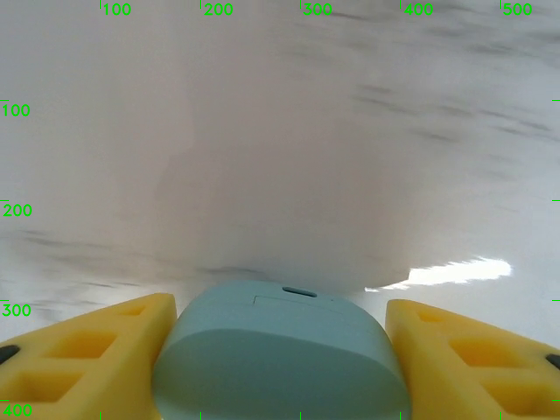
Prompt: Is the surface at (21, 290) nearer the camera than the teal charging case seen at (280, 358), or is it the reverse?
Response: the teal charging case seen at (280, 358)

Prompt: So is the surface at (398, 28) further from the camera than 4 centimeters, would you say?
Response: yes

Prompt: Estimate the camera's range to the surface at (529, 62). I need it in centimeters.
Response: 7.7 centimeters

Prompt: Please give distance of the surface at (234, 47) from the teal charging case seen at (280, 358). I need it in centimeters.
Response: 6.7 centimeters

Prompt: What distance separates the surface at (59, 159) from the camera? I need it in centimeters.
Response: 8.7 centimeters

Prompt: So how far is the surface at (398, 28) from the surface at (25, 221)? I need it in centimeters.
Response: 10.8 centimeters

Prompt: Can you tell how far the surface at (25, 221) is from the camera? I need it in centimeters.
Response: 9.4 centimeters

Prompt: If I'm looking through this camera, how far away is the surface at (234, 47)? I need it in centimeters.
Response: 7.7 centimeters

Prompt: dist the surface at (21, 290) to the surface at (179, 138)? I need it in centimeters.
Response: 7.1 centimeters

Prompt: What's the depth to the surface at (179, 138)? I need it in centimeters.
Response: 8.5 centimeters

